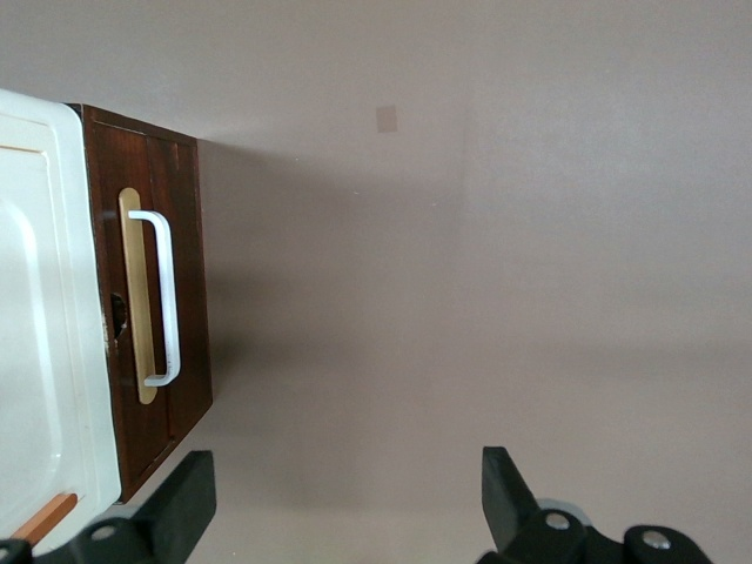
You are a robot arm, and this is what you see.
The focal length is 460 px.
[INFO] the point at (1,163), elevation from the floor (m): 0.280
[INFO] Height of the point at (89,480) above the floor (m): 0.249
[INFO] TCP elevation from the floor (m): 0.419
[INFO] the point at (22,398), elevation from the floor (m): 0.295
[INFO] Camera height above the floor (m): 0.566
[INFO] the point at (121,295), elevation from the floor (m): 0.180
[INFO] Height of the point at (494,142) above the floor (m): 0.000
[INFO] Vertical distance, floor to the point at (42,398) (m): 0.280
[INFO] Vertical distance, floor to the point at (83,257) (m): 0.219
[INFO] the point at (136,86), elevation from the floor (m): 0.000
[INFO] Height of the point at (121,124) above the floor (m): 0.151
